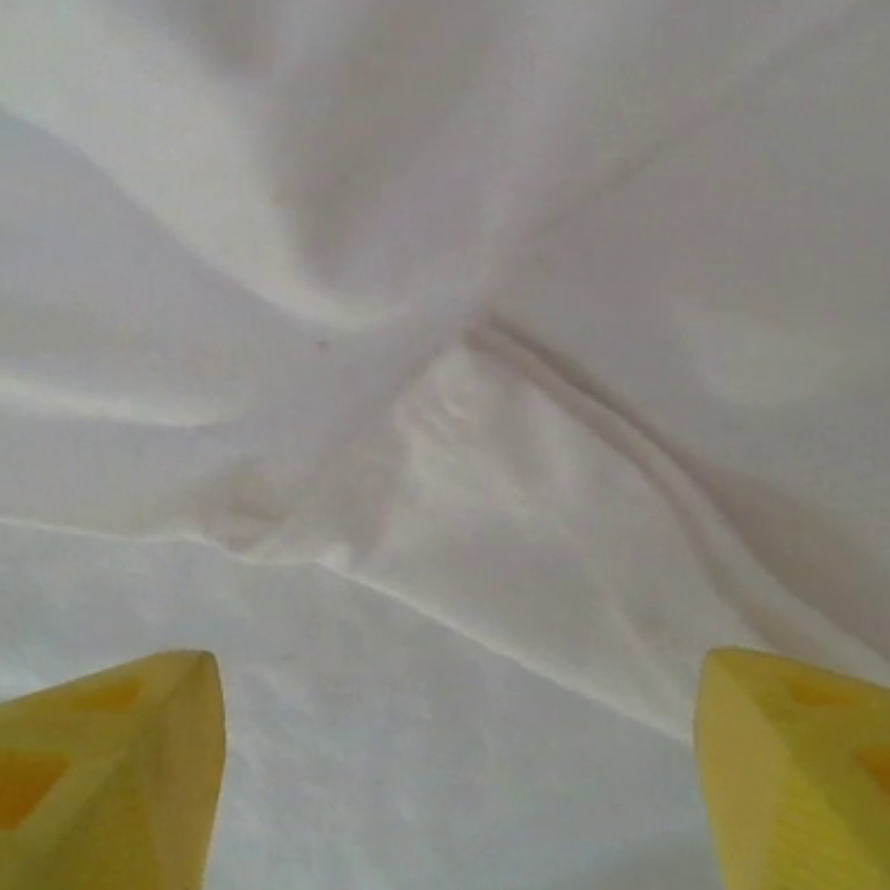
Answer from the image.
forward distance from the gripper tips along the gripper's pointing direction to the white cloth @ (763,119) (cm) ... 7.8
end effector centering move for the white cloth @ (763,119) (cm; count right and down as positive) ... [+4.9, -4.2]
